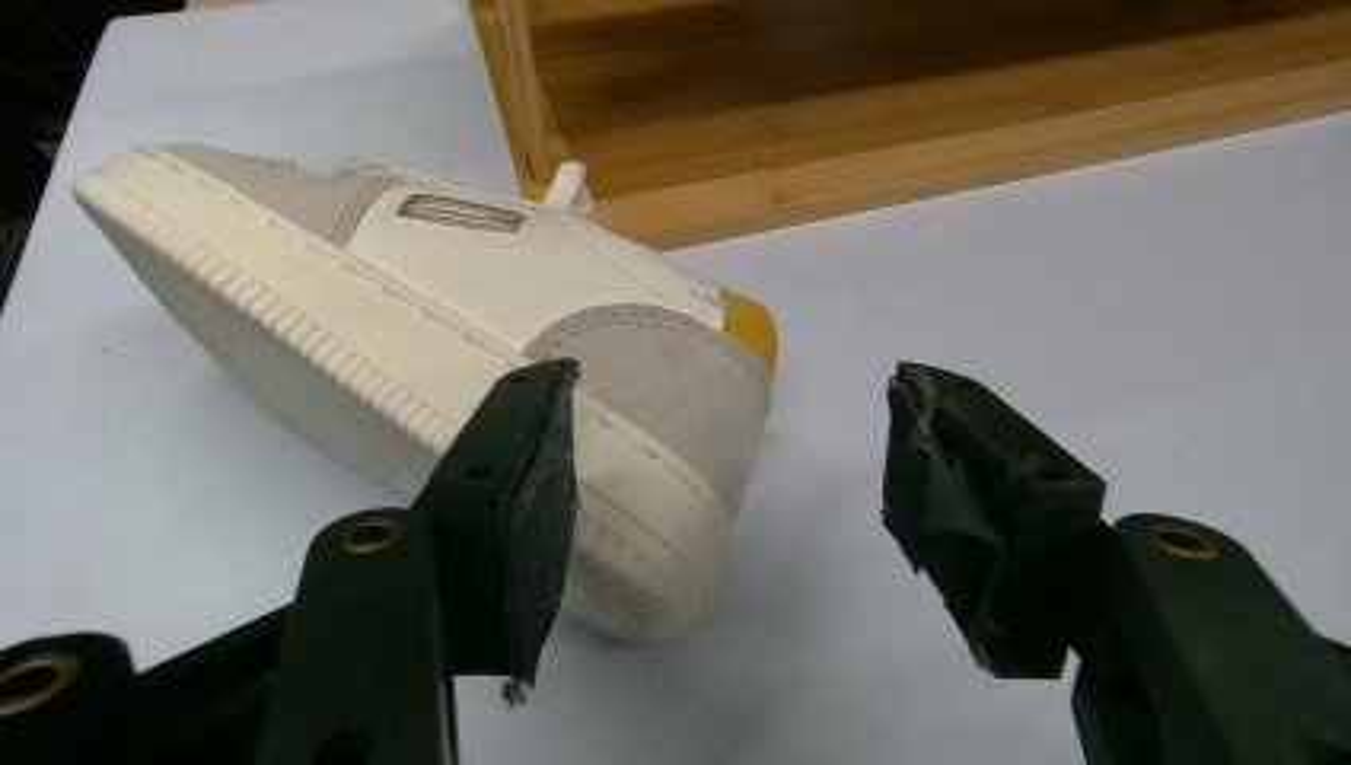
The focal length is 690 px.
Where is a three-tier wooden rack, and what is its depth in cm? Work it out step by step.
Pixel: (957, 109)
Endpoints: (505, 124), (1282, 124)
Apparent size = 1282 - 505 = 777 px
Actual size ≈ 30.6 cm
Distance = focal length · actual size / apparent size = 690 · 30.6 / 777 = 27.2 cm
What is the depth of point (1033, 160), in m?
0.248
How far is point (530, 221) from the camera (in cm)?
15.6
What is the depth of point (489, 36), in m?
0.294
